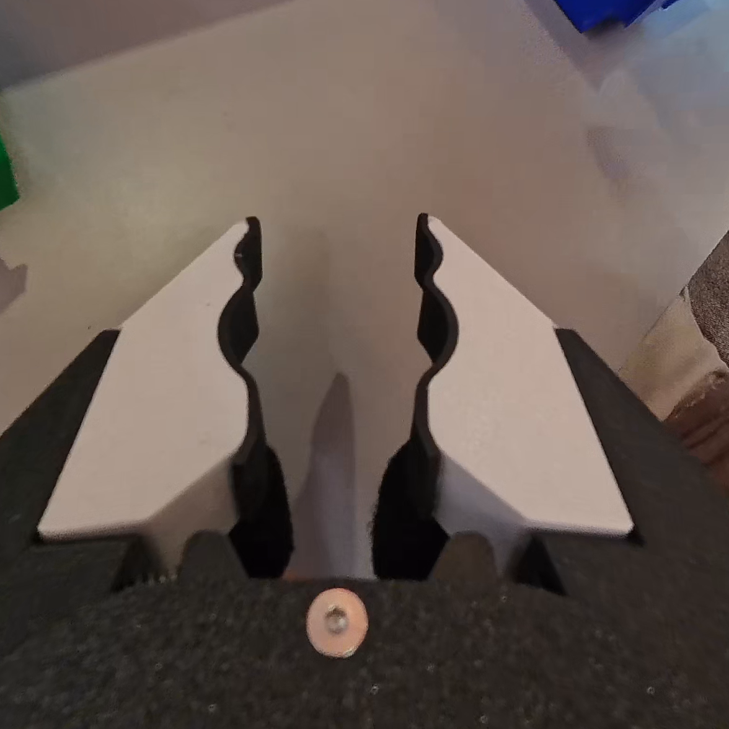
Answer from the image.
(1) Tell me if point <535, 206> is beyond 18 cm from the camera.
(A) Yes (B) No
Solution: A
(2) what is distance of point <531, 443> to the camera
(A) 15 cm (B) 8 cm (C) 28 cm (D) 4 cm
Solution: B
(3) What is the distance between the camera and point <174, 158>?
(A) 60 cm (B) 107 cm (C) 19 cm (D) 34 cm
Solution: C
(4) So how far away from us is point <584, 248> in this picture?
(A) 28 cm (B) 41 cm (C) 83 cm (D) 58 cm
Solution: A
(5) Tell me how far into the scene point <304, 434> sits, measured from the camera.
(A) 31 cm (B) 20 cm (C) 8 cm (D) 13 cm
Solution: B
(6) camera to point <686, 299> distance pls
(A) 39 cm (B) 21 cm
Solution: A
